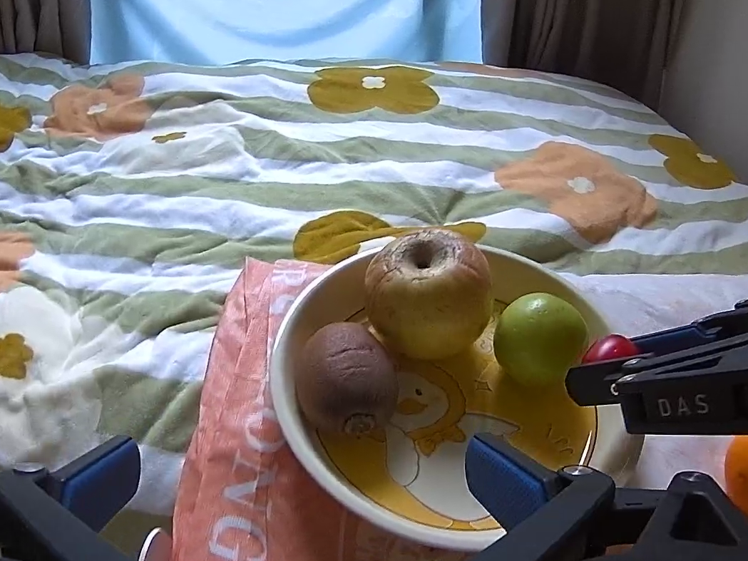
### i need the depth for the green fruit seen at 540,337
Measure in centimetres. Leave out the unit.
25.1

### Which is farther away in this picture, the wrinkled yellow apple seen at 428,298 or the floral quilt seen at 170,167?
floral quilt

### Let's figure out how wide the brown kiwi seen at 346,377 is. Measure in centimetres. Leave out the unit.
4.9

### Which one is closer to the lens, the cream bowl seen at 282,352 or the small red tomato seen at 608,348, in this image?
small red tomato

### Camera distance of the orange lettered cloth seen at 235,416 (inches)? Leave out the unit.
10.5

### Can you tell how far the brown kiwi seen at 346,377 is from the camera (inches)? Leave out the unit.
9.7

